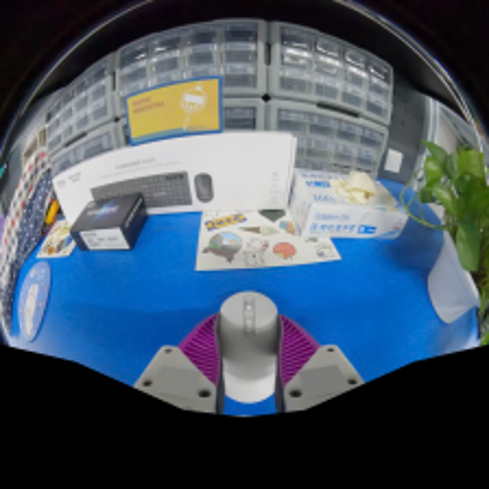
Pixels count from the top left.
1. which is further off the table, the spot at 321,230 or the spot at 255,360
The spot at 255,360.
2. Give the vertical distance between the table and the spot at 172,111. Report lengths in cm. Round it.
18 cm.
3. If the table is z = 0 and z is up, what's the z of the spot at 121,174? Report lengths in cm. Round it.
9 cm.
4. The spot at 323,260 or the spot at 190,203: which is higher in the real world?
The spot at 190,203.
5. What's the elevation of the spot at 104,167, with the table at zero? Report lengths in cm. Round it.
12 cm.
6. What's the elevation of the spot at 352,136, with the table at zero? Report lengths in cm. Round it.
15 cm.
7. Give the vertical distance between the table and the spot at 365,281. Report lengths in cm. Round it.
0 cm.
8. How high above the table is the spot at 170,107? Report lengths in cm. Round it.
19 cm.
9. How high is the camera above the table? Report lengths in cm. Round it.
20 cm.
